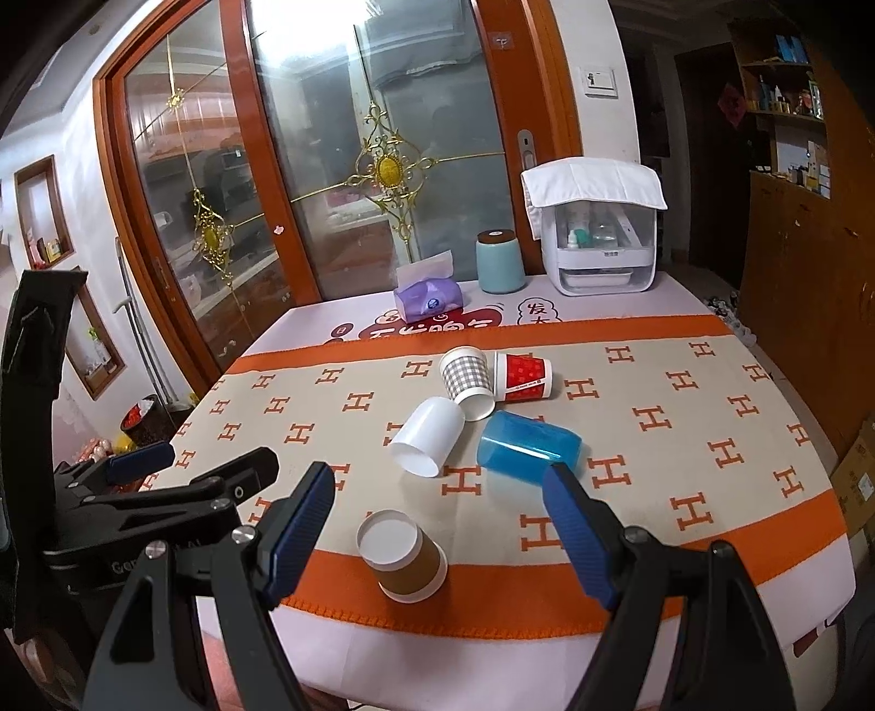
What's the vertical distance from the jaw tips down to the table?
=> The drop is 217 mm.
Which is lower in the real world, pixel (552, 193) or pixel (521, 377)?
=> Pixel (521, 377) is lower.
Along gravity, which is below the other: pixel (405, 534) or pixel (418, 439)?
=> It's pixel (418, 439).
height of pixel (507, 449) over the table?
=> It's 49 mm up.
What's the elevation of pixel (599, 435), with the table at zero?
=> It's 0 mm up.
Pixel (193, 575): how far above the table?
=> It's 256 mm up.
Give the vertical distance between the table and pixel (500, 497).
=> It's 0 mm up.
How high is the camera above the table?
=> The camera is at 323 mm.
